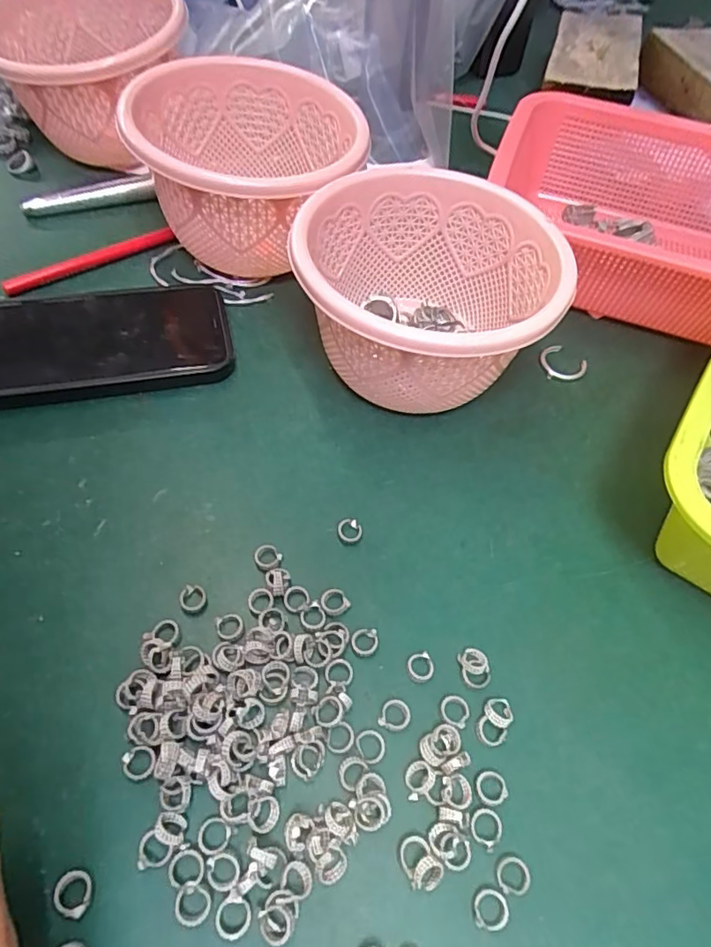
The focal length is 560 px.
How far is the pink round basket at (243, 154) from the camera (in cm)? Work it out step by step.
Opposite edges: (119, 135), (370, 135)
Actual size ≈ 16.8 cm
Size in pixels = 370 − 119 = 251 px
Depth = focal length × actual size / size in pixels = 560 × 16.8 / 251 = 37.5 cm
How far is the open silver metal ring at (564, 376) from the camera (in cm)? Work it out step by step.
Opposite edges: (539, 363), (587, 363)
Actual size ≈ 3.3 cm
Size in pixels = 587 − 539 = 48 px
Depth = focal length × actual size / size in pixels = 560 × 3.3 / 48 = 38.5 cm
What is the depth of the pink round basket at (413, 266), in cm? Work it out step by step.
Opposite edges: (292, 273), (578, 273)
Actual size ≈ 16.9 cm
Size in pixels = 578 − 292 = 286 px
Depth = focal length × actual size / size in pixels = 560 × 16.9 / 286 = 33.1 cm
